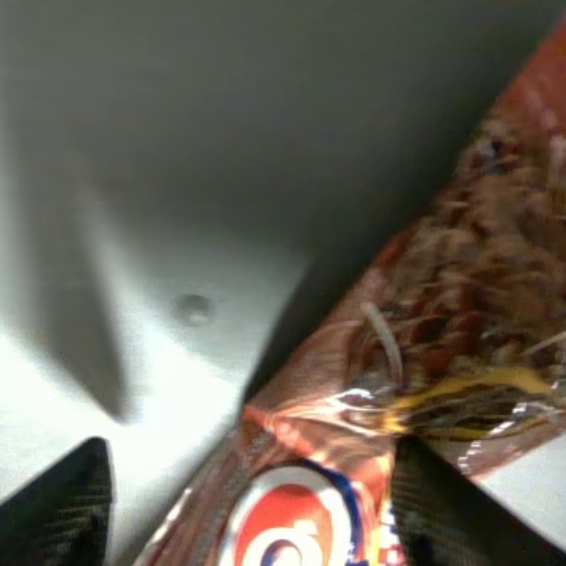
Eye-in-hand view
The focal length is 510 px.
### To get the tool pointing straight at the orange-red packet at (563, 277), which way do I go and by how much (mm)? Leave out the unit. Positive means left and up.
(-44, 42)

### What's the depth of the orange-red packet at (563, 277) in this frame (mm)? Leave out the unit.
69

